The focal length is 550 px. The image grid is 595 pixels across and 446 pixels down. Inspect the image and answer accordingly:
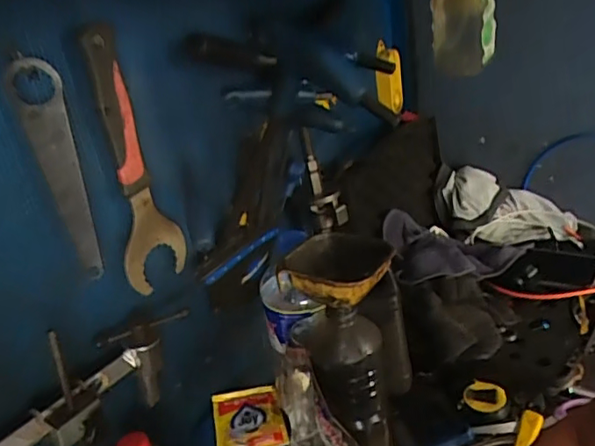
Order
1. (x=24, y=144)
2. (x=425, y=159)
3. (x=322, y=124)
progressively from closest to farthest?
(x=24, y=144)
(x=322, y=124)
(x=425, y=159)

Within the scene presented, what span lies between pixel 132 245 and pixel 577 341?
1.874 ft

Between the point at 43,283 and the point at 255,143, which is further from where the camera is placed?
the point at 255,143

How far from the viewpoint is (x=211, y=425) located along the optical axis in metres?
0.65

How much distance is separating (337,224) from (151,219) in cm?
30.1

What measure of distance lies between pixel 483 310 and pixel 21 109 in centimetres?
62.3

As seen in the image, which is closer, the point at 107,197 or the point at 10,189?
the point at 10,189

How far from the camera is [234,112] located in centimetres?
53.3

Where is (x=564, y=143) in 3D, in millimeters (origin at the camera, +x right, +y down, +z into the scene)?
(446, -132, 924)

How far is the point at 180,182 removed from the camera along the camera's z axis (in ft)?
2.01

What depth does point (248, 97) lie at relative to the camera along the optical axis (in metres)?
0.52

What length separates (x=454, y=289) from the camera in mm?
809

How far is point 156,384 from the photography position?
0.56 meters

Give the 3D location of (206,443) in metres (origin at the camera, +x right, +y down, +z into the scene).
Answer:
(-0.102, 0.248, 0.623)

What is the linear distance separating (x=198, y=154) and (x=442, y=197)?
550 millimetres

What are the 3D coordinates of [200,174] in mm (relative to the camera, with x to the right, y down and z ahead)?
(-107, -54, 611)

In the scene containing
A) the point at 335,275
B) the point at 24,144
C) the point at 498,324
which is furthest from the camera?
the point at 498,324

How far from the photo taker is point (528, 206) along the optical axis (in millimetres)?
985

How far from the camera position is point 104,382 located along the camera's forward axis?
50.5 centimetres

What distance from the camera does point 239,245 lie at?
607mm

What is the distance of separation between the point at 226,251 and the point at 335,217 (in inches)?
7.99

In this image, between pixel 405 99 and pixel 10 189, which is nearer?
pixel 10 189

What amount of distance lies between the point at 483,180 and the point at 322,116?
506 millimetres
